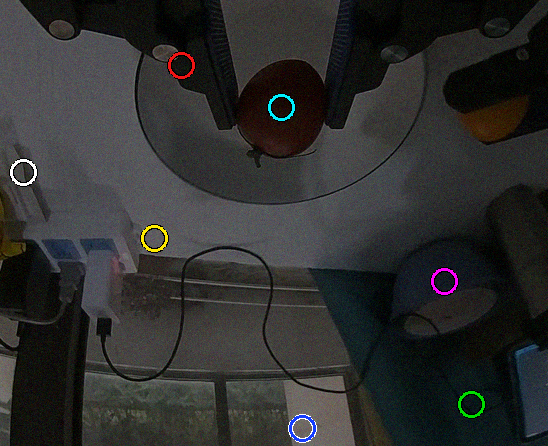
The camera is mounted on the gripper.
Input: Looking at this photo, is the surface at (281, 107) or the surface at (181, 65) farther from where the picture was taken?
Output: The surface at (281, 107)
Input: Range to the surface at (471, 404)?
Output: Approximately 416 millimetres
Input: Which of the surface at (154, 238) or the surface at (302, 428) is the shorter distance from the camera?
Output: The surface at (154, 238)
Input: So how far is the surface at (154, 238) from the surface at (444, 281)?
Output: Approximately 301 millimetres
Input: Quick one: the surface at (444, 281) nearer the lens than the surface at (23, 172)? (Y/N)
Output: N
